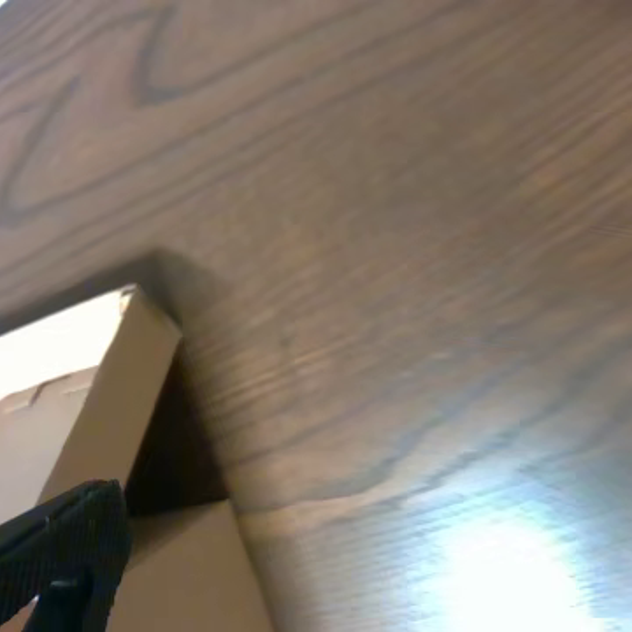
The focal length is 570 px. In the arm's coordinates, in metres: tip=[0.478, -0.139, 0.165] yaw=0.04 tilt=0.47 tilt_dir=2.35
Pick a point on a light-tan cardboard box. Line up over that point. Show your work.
Light-tan cardboard box: at (18, 423)
Spot straight below the gripper: (526, 358)
Offset right in the picture ≈ -0.299 m
Offset up in the picture ≈ -0.056 m
Picture right, in the arm's axes = (cos(yaw), sin(yaw)) = (cos(0.04), sin(0.04)) = (0.999, 0.040)
Picture up, in the arm's axes = (-sin(yaw), cos(yaw)) = (-0.040, 0.999)
Move = offset right * picture right + offset up * picture up = -0.299 * (0.999, 0.040) + (-0.056) * (-0.040, 0.999) = (-0.296, -0.068) m
Target = tip + move = (0.478, -0.139) + (-0.296, -0.068) = (0.182, -0.207) m
Length of the move = sqrt((-0.296)^2 + (-0.068)^2) = 0.304 m
Lined up already (within 0.02 m)? 0.304 >= 0.02, so no
